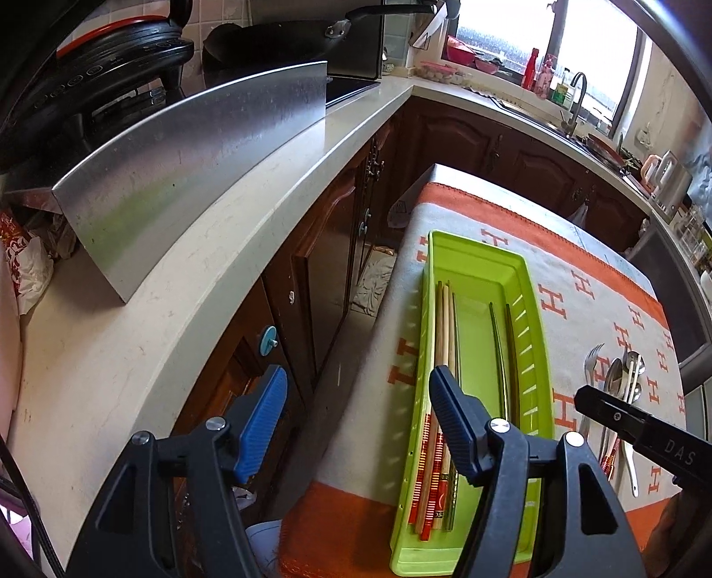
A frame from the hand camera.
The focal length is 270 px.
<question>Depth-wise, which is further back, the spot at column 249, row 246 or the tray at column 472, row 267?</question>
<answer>The tray at column 472, row 267 sits farther back.</answer>
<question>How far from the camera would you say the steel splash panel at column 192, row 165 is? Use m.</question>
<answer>The steel splash panel at column 192, row 165 sits about 0.146 meters away.</answer>
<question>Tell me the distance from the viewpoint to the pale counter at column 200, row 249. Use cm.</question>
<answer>The camera is 15.5 centimeters from the pale counter at column 200, row 249.</answer>
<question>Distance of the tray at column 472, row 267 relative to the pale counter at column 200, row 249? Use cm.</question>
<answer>Somewhere around 26.6 centimeters.</answer>
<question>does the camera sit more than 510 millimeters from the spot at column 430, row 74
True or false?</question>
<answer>true</answer>
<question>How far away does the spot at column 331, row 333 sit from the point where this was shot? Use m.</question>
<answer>It's 0.728 meters away.</answer>
